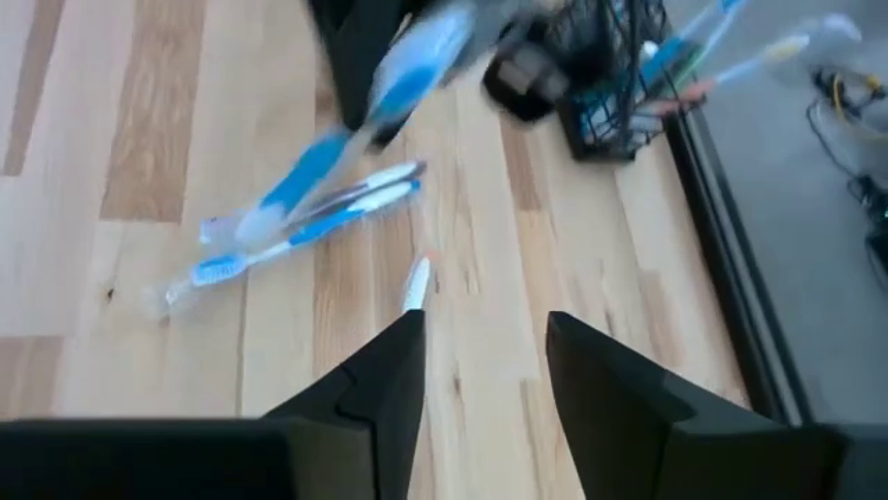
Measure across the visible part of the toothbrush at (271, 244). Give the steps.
Actual size ≈ 19.1 cm
Edge pixels: (151, 304), (396, 183)
Size in the image = √((396 - 151)² + (304 - 183)²) = 273 px
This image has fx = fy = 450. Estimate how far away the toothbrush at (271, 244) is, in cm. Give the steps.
Depth = focal length · actual size / size in the image = 450 · 19.1 / 273 = 31.5 cm
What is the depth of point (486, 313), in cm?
36.2
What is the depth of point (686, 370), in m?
0.415
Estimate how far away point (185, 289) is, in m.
0.289
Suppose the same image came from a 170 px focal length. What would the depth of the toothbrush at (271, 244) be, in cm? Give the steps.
Depth = focal length · actual size / size in the image = 170 · 19.1 / 273 = 11.9 cm
